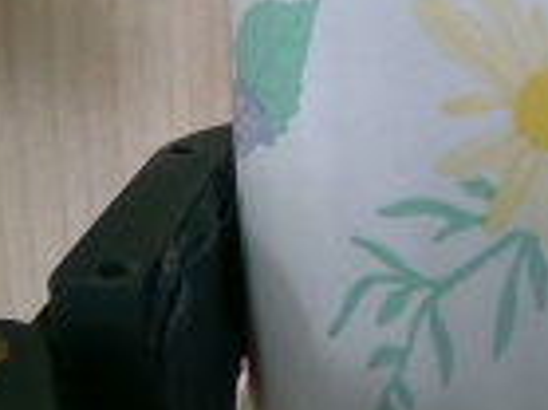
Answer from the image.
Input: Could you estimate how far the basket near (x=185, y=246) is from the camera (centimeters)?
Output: I can't tell, because I don't see any basket.
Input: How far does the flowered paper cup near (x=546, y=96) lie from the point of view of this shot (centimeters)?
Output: About 5.3 cm
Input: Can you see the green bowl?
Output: No
